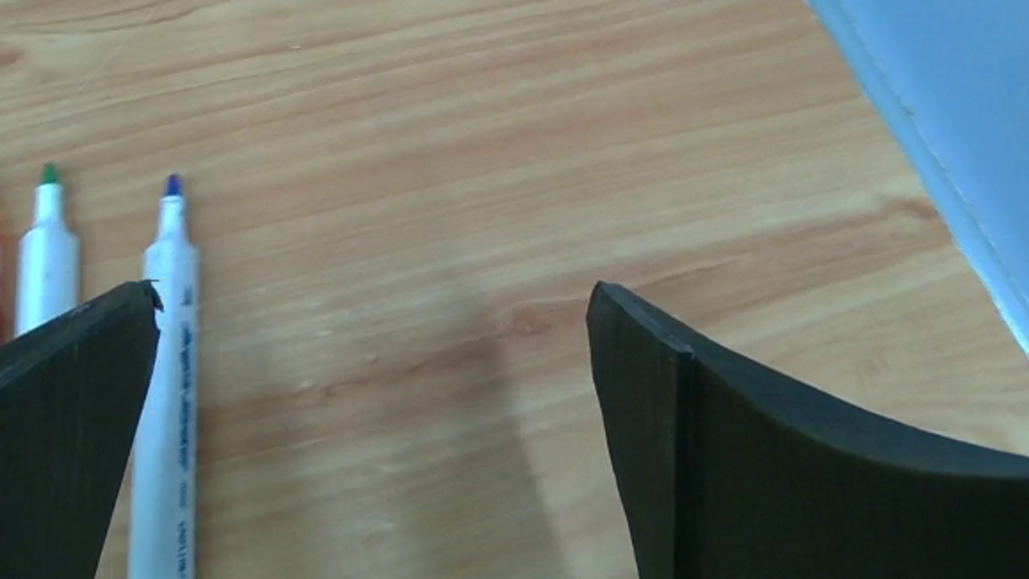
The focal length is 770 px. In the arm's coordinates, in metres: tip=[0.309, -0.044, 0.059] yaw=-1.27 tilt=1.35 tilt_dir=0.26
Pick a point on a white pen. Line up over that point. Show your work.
White pen: at (48, 244)
Going straight down, the gripper lands at: (346, 369)
Gap right in the image ≈ -0.072 m
Gap up in the image ≈ 0.023 m
Image right, in the arm's axes = (cos(yaw), sin(yaw)) = (cos(-1.27), sin(-1.27)) = (0.296, -0.955)
Image up, in the arm's axes = (-sin(yaw), cos(yaw)) = (0.955, 0.296)
Move = gap right · image right + gap up · image up = -0.072 · (0.296, -0.955) + 0.023 · (0.955, 0.296) = (0.001, 0.076) m
Target = tip + move = (0.309, -0.044) + (0.001, 0.076) = (0.310, 0.032) m
Distance to move = √(0.001² + 0.076²) = 0.076 m
Lined up to begin with (within 0.02 m)? 0.076 ≥ 0.02, so no
